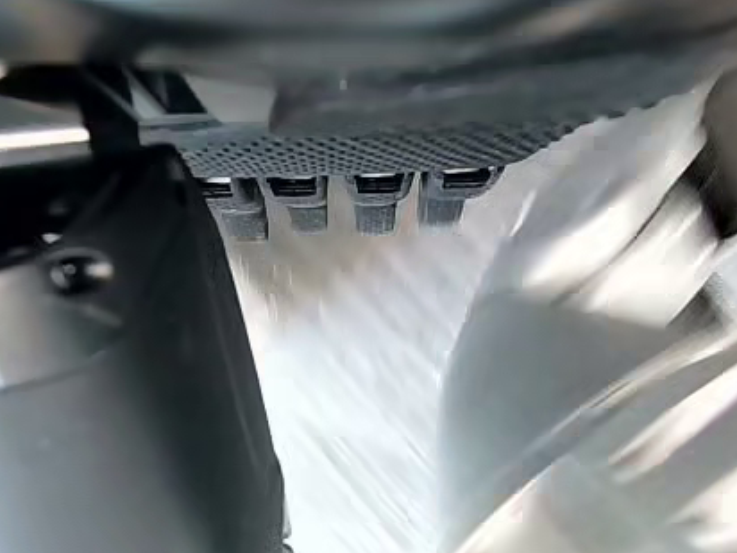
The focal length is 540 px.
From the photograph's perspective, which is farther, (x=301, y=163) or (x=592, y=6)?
(x=301, y=163)

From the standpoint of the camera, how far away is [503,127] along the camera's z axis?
71mm

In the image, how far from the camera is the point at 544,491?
0.534ft

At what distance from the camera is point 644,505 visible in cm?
15.5

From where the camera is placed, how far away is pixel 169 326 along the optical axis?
0.170ft

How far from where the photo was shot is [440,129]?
0.07 metres

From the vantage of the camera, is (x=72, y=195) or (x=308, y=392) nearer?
(x=72, y=195)

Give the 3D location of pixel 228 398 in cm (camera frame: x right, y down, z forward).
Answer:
(-1.6, 1.4, 6.1)

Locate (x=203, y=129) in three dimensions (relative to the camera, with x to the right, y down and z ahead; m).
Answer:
(-0.021, -0.018, 0.070)

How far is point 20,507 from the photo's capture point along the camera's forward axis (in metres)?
0.05

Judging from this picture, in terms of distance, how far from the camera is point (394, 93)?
0.197ft

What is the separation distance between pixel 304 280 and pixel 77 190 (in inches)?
25.29

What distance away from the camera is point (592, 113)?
65mm

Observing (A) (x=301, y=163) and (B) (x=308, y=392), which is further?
(B) (x=308, y=392)

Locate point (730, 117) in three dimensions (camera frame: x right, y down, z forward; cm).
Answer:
(9.2, -4.0, 15.0)

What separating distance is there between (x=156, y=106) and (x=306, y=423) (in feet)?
2.26

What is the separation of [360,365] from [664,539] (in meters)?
0.54

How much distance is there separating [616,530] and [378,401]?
1.752ft

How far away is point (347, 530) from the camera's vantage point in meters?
0.71

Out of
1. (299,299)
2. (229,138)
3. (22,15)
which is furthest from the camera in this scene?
(299,299)

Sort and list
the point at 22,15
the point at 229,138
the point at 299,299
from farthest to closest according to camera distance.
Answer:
1. the point at 299,299
2. the point at 229,138
3. the point at 22,15

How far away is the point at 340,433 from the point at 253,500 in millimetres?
659

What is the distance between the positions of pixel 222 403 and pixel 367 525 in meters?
0.71
